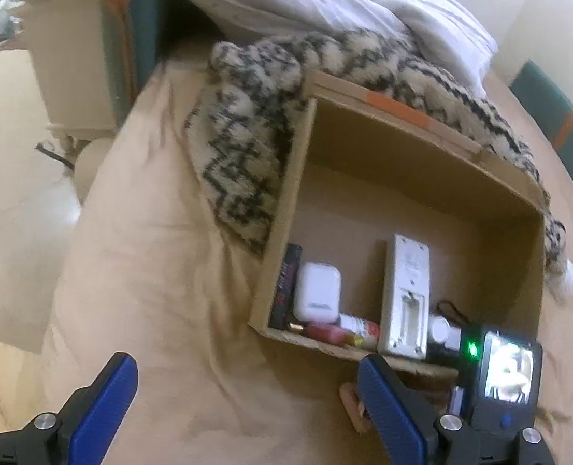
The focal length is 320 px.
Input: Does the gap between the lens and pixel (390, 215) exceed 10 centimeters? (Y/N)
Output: Y
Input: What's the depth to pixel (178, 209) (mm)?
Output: 288 millimeters
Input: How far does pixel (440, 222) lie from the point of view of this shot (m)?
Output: 0.338 meters
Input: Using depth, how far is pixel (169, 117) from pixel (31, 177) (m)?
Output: 0.899 meters
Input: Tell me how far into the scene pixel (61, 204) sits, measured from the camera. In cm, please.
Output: 82.3 centimeters
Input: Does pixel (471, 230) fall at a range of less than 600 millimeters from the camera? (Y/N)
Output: Y
